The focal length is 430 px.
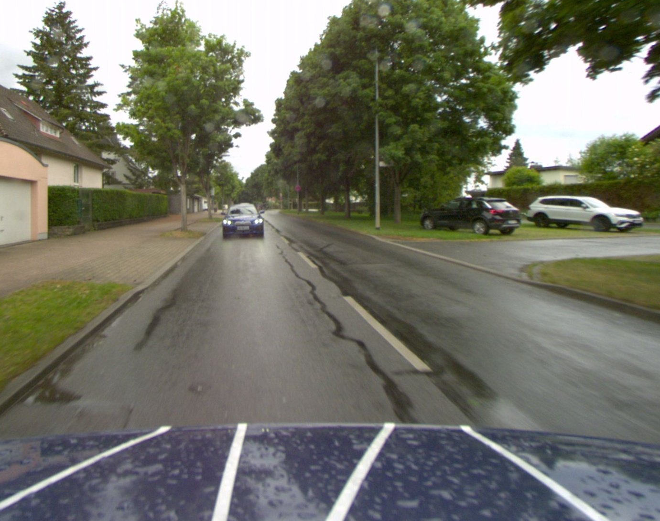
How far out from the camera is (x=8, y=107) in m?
23.6

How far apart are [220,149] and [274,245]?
2137cm

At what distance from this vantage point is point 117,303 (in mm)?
6554

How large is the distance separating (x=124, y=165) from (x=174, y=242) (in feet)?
135

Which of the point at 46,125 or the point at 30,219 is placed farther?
the point at 46,125

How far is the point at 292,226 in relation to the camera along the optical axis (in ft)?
81.3

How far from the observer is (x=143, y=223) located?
27054 millimetres

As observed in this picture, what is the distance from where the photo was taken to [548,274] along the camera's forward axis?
9343mm

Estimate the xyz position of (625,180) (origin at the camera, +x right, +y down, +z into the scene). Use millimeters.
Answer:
(20217, -5900, 35041)

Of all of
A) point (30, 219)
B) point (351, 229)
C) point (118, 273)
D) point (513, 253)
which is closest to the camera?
point (118, 273)

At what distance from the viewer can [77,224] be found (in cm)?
1735

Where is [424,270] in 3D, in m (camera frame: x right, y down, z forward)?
(1.93, 0.17, 10.18)

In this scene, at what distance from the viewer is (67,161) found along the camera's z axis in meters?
28.0

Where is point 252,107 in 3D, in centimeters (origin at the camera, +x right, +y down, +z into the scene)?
(-369, -720, 1960)

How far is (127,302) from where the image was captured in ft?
21.6

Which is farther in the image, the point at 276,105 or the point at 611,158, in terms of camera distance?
the point at 611,158

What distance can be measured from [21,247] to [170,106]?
9300mm

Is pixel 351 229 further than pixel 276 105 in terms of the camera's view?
No

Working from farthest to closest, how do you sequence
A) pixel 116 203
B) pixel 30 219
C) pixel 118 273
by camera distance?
pixel 116 203
pixel 30 219
pixel 118 273

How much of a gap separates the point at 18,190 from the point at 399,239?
14.0 m

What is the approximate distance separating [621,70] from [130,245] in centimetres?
1405

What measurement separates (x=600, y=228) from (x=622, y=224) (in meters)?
0.95

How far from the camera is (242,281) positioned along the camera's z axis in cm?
887
